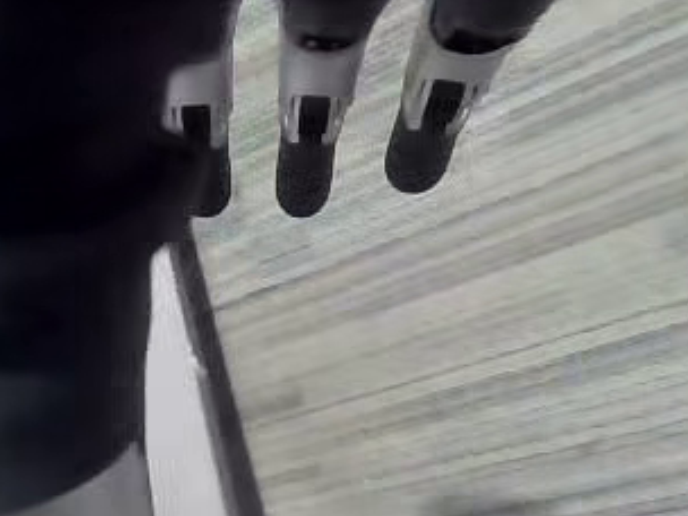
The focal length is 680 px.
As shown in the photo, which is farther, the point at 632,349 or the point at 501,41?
the point at 632,349

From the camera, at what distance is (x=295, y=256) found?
28.14 inches

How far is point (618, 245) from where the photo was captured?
24.50 inches

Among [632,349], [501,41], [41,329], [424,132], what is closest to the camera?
[41,329]

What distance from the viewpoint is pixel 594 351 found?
1.964 feet

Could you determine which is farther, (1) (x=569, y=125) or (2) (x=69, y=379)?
(1) (x=569, y=125)

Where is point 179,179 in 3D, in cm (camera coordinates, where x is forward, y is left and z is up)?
(6.2, 1.5, 0.7)

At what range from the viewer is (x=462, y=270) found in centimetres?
65.6

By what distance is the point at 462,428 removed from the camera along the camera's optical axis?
0.607 metres

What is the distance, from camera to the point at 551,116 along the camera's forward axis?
0.680 metres

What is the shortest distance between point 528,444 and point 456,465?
6.0 centimetres

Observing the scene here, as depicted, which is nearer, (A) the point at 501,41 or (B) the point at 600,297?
(A) the point at 501,41

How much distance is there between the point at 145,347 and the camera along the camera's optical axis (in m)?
0.065

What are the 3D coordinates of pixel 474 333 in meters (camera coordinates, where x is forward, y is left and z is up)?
(0.632, -0.111, -0.069)

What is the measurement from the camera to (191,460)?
0.630m

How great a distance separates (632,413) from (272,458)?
305 mm

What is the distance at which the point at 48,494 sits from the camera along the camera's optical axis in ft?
0.181

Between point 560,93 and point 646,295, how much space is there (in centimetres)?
19.8

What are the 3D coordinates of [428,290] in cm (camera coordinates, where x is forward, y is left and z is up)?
(65.8, -7.5, -3.2)

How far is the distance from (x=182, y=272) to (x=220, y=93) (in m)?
0.637

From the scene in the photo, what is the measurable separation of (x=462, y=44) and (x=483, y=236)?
54.2 centimetres

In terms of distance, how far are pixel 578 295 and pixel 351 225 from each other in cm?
21.5

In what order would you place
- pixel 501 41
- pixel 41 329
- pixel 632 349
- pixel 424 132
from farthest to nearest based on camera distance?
pixel 632 349
pixel 424 132
pixel 501 41
pixel 41 329
